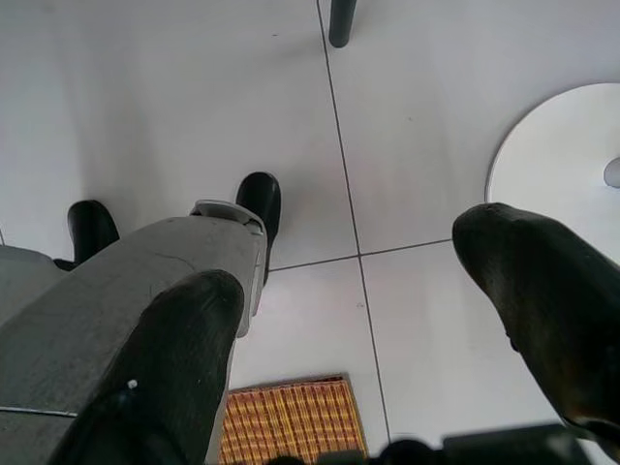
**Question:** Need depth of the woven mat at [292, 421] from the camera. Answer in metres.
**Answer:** Roughly 0.642 m.

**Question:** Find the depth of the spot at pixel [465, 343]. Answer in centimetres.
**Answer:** It's 63.0 cm away.

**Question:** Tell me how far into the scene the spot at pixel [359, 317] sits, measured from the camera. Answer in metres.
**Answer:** The camera is 0.625 m from the spot at pixel [359, 317].

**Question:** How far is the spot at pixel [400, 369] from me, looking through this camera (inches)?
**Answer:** Roughly 24.9 in.

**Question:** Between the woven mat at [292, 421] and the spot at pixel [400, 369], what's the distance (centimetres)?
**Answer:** Around 19.8 cm, point to point.

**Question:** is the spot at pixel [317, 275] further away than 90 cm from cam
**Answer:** no

